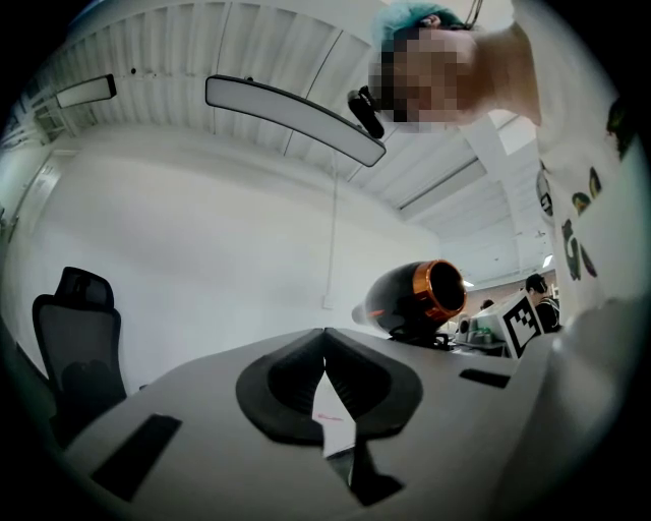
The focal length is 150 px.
Where along the depth axis is point (218, 199), counting from the camera (inches)? 36.8 inches
What's the distance from my viewpoint to point (310, 276) (inches)? 42.9 inches
I need to know: is point (236, 301) over 59 inches from the camera? No
From the camera, how far is point (340, 248) (inches)? 50.3 inches
Which sits closer to the camera, point (277, 190) or point (427, 185), in this frame? Point (277, 190)
How far does the camera sit from point (322, 116) (inches)? 27.2 inches
Can you estimate how far point (236, 301) is from point (218, 199) (inches)? 28.8 inches
